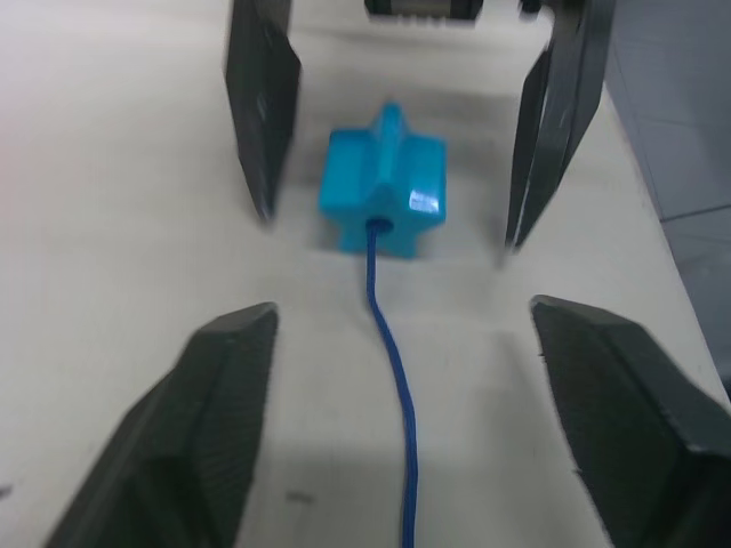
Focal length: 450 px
the depth at the spot at (232,216)? -> Roughly 14.6 centimeters.
Judging from the image, how far is the spot at (384,185) from the spot at (395,533)? -> The distance is about 8.4 centimeters.
how far away is the spot at (395,533) from the camera in this shot -> Roughly 10.1 centimeters from the viewpoint.
Is the camera more than 4 centimeters away from the spot at (217,343)? Yes or no? -> Yes.
Do you think the spot at (387,277) or the spot at (262,386) is closer to the camera? -> That would be the spot at (262,386).
Now determine: the spot at (631,392) or the spot at (384,185), which is farther from the camera? -> The spot at (384,185).
From the spot at (631,392), how far is the spot at (217,343)? -> roughly 6.4 centimeters
